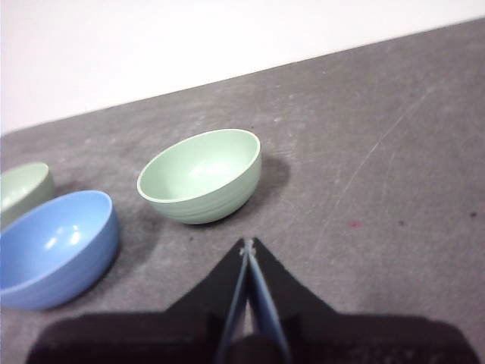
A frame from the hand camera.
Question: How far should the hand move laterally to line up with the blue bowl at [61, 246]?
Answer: left: 20.5cm

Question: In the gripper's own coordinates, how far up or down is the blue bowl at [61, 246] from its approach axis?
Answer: down: 13.1cm

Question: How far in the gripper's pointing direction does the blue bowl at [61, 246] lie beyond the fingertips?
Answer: 21.2cm

